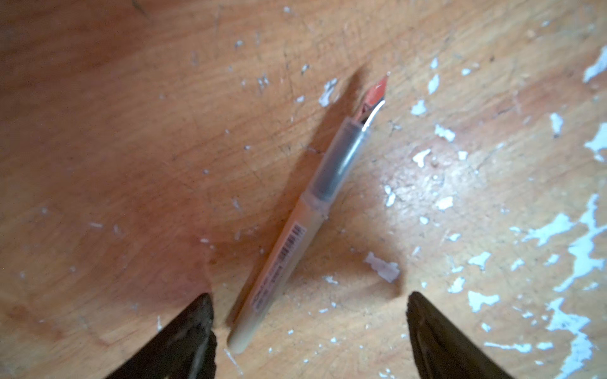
Prompt: how much do i slide the jaws over and up or down so they're lined up on the pen at pixel (308, 216)
(Unit: centimetres) A rough figure will do.
Response: right 0, then up 4

